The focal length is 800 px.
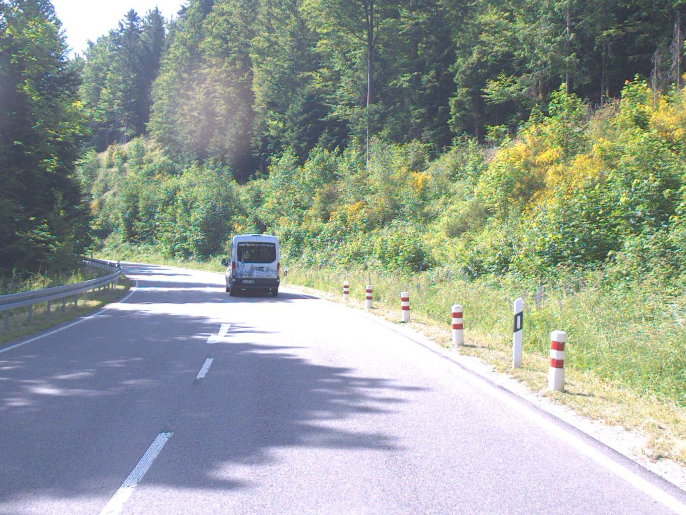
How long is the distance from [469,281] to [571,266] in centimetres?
432

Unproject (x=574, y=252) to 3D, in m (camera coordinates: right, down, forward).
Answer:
(5.88, -0.12, 20.34)

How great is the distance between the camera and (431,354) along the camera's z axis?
13442 millimetres

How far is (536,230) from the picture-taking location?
72.6ft

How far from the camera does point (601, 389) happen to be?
10.5 meters

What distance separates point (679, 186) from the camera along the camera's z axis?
2260 centimetres

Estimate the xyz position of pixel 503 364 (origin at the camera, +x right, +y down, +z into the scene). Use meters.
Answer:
(2.44, 1.54, 12.14)

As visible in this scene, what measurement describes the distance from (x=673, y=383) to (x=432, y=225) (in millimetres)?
39112

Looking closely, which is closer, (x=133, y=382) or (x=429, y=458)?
(x=429, y=458)

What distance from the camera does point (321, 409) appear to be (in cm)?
849

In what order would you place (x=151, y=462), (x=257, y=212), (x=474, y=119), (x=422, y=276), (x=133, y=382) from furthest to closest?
(x=257, y=212)
(x=474, y=119)
(x=422, y=276)
(x=133, y=382)
(x=151, y=462)

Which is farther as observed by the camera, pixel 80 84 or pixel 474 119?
pixel 474 119

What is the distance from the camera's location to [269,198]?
253ft

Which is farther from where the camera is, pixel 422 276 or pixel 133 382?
pixel 422 276

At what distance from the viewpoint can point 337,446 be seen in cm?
678

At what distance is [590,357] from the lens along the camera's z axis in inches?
522

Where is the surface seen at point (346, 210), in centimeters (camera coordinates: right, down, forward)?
(30, -324, 5777)

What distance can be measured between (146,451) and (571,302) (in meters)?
11.9

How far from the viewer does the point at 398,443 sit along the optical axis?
271 inches

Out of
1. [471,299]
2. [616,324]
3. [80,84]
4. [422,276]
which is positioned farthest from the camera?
[80,84]

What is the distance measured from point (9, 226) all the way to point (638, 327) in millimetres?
31467

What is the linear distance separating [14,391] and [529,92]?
6254cm

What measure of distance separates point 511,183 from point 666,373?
29.2 meters
